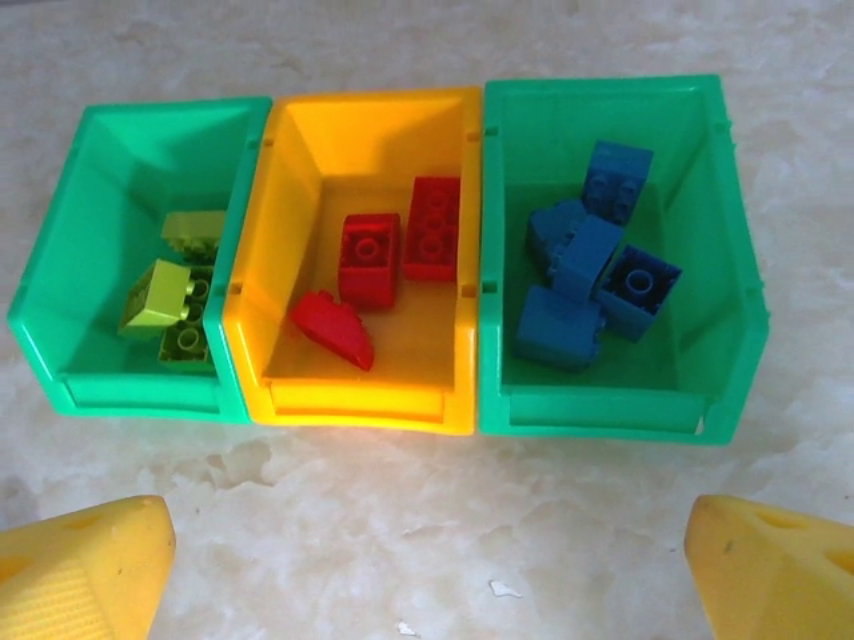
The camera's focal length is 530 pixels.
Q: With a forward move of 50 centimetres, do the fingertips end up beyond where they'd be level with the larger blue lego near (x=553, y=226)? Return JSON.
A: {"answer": true}
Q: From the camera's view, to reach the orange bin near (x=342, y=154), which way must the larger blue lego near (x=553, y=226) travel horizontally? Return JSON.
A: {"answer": "left"}
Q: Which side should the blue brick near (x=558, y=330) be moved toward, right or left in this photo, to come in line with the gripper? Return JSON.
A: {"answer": "left"}
